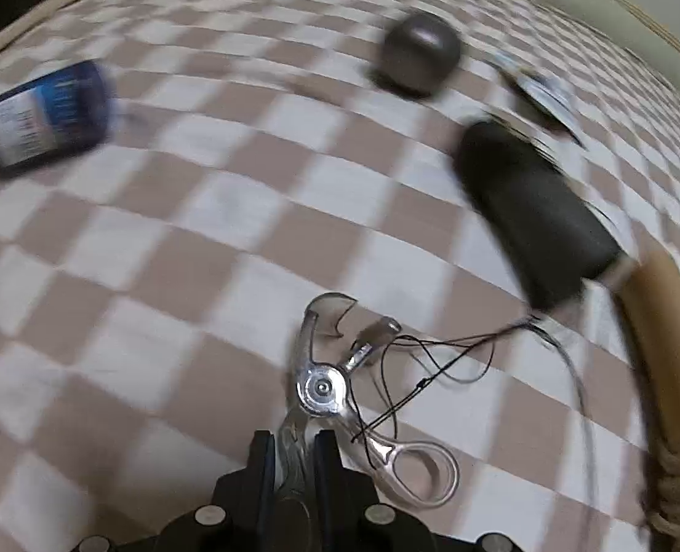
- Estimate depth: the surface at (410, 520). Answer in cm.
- Approximately 6.5 cm.
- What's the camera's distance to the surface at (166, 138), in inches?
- The surface at (166, 138) sits about 7.0 in away.
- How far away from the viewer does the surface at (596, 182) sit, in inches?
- Roughly 8.4 in.
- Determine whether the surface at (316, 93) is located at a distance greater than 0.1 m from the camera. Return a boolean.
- True
